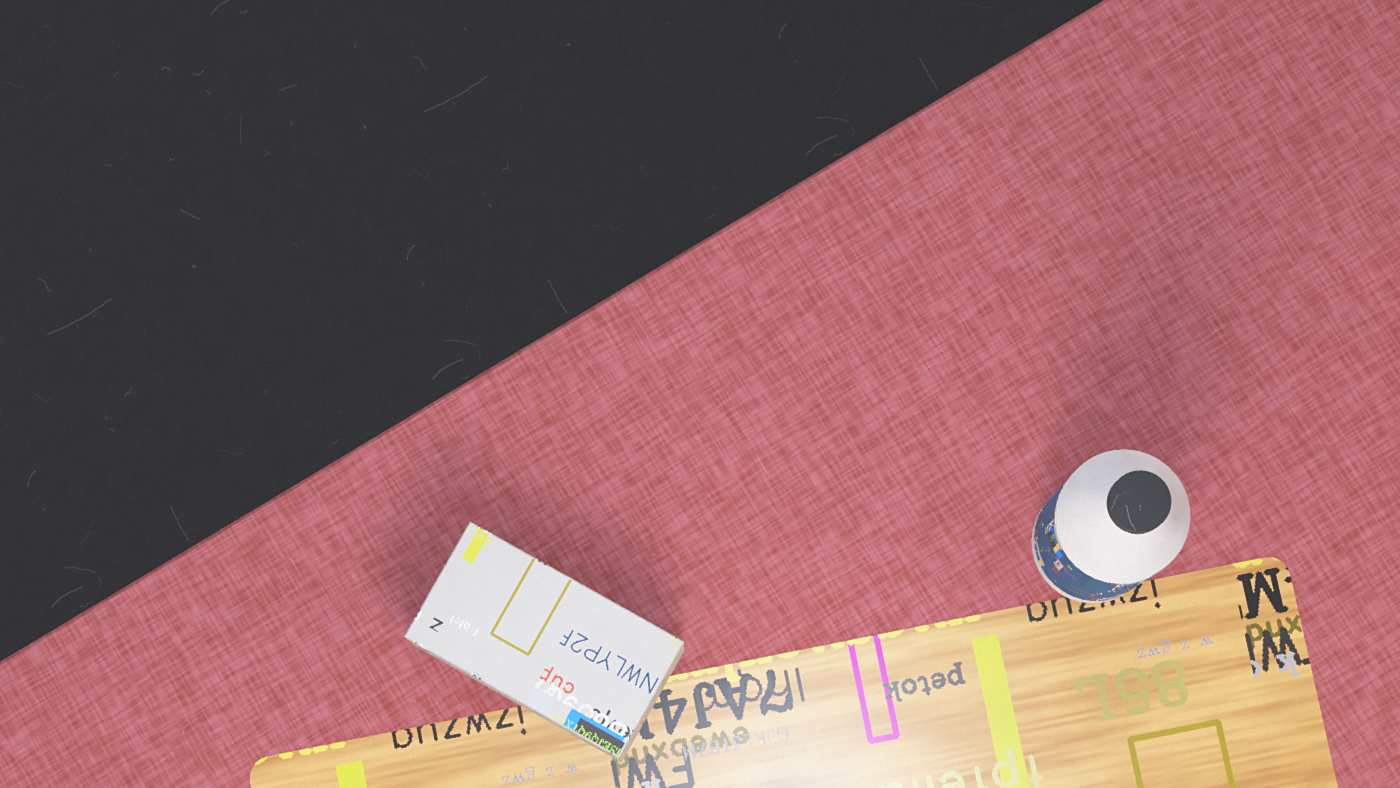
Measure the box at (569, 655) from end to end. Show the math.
True span ≈ 13.0 cm
Edge pixels: (437, 580), (654, 703)
Span in pixels = √((654 − 437)² + (703 − 580)²) = 249 px
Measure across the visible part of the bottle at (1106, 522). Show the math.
True span ≈ 6.4 cm
Edge pixels: (1065, 481), (1155, 572)
Span in pixels = √((1155 − 1065)² + (572 − 481)²) = 128 px
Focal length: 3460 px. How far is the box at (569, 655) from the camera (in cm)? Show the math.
Depth = focal length × true span / span in pixels = 3460 × 13.0 / 249 = 180.6 cm
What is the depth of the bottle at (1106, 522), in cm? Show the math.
Depth = focal length × true span / span in pixels = 3460 × 6.4 / 128 = 173.0 cm
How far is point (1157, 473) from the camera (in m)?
1.719
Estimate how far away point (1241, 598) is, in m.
1.875
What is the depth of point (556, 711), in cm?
179.2
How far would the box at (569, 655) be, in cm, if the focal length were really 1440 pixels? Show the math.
Depth = focal length × true span / span in pixels = 1440 × 13.0 / 249 = 75.2 cm
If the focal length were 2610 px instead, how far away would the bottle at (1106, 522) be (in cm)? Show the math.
Depth = focal length × true span / span in pixels = 2610 × 6.4 / 128 = 130.5 cm
